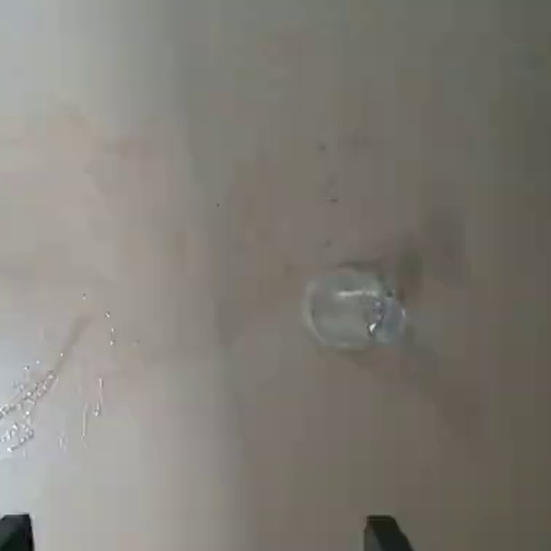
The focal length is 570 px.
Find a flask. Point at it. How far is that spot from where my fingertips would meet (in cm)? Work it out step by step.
Where the fingertips would meet: pixel (203, 522), depth: about 15.6 cm
Flask: pixel (352, 307), depth: about 60.3 cm
Forward = object depth - fingertip depth = 60.3 - 15.6 = 44.7 cm
Right of the fingertips: about 13.5 cm
Down from the fingertips: about -7.3 cm
Straight-line distance = sqrt(forward^2 + right^2 + down^2) = sqrt(44.7^2 + 13.5^2 + (-7.3)^2) = 47.3 cm
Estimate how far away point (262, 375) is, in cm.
60.5
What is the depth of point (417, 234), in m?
0.599
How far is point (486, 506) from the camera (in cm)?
62.7
